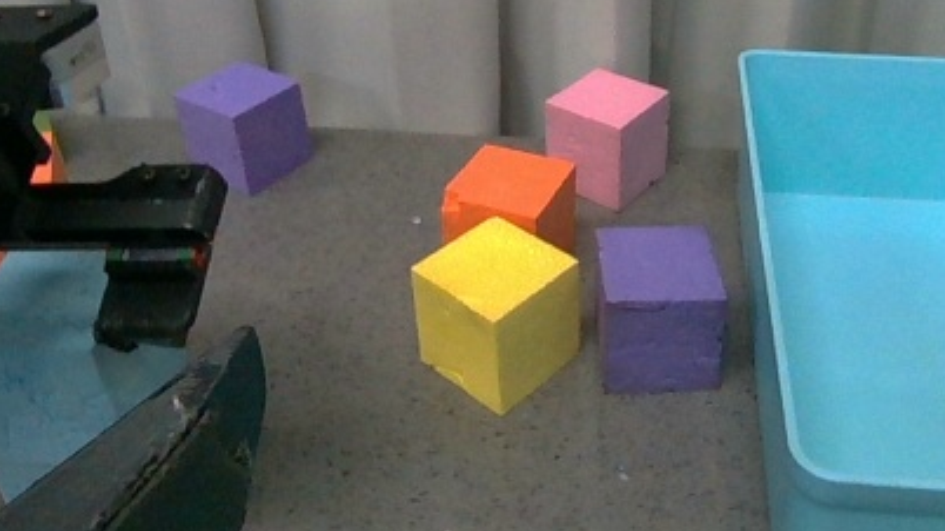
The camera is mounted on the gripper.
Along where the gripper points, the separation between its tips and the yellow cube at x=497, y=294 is 10.6 inches.
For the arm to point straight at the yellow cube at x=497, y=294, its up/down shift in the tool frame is 8.3 inches down.
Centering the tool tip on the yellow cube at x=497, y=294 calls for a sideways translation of 1.4 inches left.
